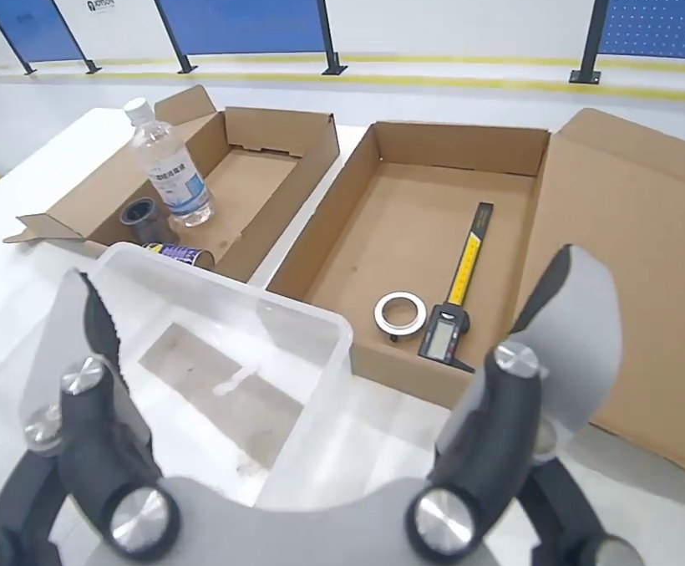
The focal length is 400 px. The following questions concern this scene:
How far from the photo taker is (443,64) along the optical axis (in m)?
2.330

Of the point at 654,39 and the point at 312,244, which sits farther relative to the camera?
the point at 654,39

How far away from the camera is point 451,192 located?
0.508 meters

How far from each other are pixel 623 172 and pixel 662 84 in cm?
202.9

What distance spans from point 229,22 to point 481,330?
3176 millimetres

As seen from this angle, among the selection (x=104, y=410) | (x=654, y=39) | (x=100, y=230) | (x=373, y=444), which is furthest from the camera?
(x=654, y=39)

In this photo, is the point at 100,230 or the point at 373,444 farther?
the point at 100,230

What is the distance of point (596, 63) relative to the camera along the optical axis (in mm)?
1993

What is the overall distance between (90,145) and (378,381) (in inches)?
32.28

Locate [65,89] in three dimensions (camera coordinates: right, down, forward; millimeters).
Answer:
(-2769, -1932, 3555)

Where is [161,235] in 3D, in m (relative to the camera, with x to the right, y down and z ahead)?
(-0.240, -0.063, 0.511)

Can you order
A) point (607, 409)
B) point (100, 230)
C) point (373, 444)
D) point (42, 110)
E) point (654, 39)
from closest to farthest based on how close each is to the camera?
point (607, 409), point (373, 444), point (100, 230), point (654, 39), point (42, 110)

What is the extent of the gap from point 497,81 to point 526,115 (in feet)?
1.219

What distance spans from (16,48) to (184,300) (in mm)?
6093

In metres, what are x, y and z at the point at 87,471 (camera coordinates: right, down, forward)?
(-0.044, 0.033, 0.066)

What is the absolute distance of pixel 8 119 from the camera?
10.904 ft

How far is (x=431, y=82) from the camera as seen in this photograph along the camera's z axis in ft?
7.383

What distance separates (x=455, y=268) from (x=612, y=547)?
1.236 feet

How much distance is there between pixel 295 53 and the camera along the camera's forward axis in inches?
106.30

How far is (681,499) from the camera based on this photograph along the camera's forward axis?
292 mm

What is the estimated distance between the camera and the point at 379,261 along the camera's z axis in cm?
46.4

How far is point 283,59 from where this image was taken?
9.251 feet

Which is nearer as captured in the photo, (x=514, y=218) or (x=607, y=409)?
(x=607, y=409)
